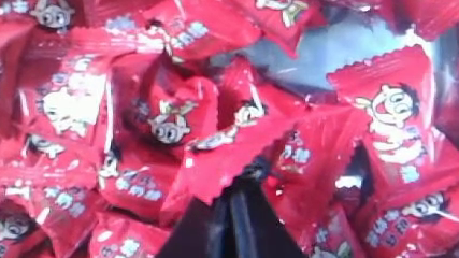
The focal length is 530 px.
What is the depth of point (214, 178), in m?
0.103
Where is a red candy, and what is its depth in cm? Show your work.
Position in the image: (413, 160)
Endpoints: (377, 58), (431, 191)
Apparent size = √((431 − 377)² + (191 − 58)²) = 144 px
True size ≈ 4.0 cm
Depth = focal length × true size ÷ apparent size = 530 × 4.0 ÷ 144 = 14.7 cm
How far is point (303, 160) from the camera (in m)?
0.151
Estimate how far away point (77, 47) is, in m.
0.157
